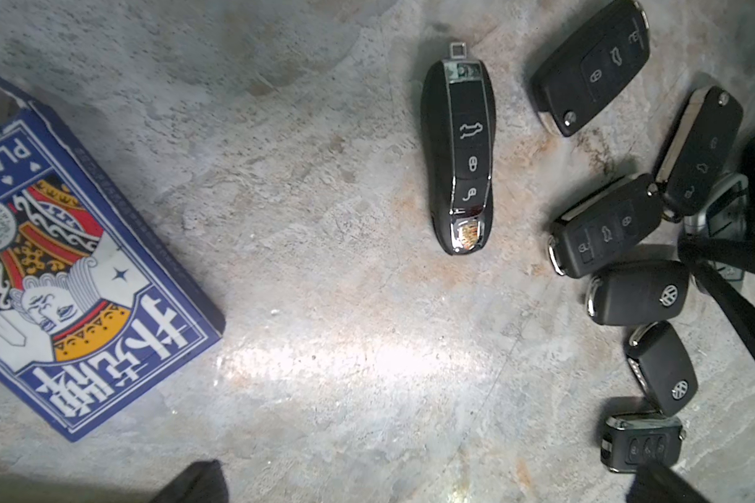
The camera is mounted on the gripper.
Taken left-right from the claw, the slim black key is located 14 mm to the right.
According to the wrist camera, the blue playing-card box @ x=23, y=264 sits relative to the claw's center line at 26 mm up.
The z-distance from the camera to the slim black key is 169 mm.
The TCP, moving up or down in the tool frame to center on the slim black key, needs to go 41 mm up.
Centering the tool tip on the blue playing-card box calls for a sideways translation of 122 mm to the left.
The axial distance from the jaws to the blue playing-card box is 48 mm.
